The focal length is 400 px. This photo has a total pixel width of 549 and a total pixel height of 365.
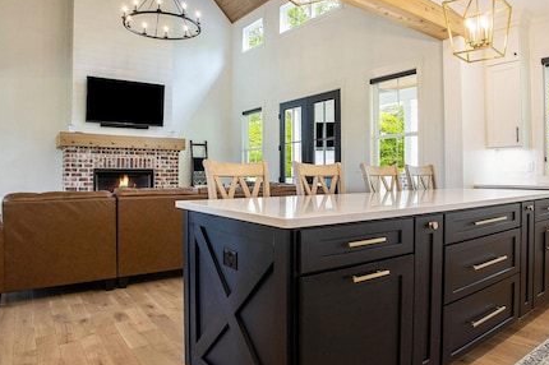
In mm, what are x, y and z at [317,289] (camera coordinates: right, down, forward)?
(154, 373, 1382)

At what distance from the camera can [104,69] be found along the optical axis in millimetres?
7178

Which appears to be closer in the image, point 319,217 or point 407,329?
point 319,217

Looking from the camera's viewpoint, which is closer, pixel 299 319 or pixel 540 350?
pixel 299 319

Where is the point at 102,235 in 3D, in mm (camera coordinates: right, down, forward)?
(-1431, 446, 3547)

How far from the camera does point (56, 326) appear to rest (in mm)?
2836

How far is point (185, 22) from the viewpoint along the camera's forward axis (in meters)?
7.51

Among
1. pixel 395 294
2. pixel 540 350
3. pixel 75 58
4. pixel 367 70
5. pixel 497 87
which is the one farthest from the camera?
pixel 75 58

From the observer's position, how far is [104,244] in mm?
3557

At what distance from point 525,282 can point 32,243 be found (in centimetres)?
363

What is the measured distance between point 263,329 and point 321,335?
0.22 m

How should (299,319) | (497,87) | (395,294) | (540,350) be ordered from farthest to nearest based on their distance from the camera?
(497,87)
(540,350)
(395,294)
(299,319)

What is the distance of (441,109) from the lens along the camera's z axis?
4.70 meters

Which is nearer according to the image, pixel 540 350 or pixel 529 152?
pixel 540 350

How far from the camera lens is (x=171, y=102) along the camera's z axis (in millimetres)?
7836

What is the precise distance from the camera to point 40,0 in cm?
728

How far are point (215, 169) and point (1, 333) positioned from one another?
175cm

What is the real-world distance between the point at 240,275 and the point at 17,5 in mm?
7664

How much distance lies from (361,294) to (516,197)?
1.46 metres

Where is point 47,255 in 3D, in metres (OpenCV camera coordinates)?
(-1.78, 0.58, 3.38)

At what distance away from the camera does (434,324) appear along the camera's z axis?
1.77m

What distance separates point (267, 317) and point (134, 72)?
694 cm

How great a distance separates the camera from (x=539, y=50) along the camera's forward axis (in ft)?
14.5
